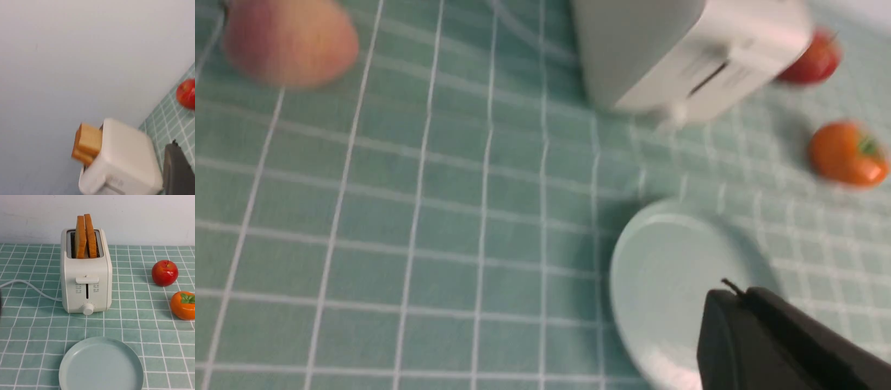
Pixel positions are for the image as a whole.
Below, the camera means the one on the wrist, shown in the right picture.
Prompt: How far is the round pale blue-green plate at (663, 265) beyond the spot at pixel (251, 207) as seen from the camera? Reply in plain English.
Response: Just about 12.5 cm.

Prompt: Please tell me the depth of the spot at pixel (489, 196) as seen from the camera. Reply in plain English.
Response: It's roughly 35.9 cm from the lens.

Prompt: From this vantage point, how far off is the spot at pixel (789, 198)? Reply in plain English.
Response: 51.4 cm or so.

Prompt: The spot at pixel (319, 35) is how far from the camera? Reply in plain English.
Response: Approximately 28.3 cm.

